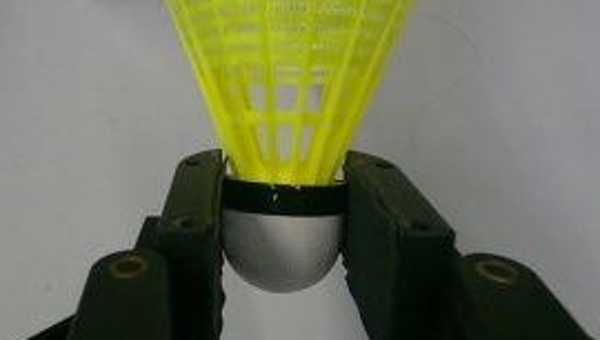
Prompt: How much distance separates the camera from the yellow shuttlecock at (x=296, y=43)? No need to be exact.
Response: around 0.08 meters

Prompt: Q: distance between the yellow shuttlecock at (x=296, y=43) and the point at (x=25, y=267)? No need to be exact.
Response: around 0.17 meters

Prompt: Less than 0.22 meters between the lens and the point at (x=336, y=230)?
Response: yes

Prompt: What distance is the point at (x=250, y=81) from the camera at? No need to be exact.
Response: around 0.08 meters

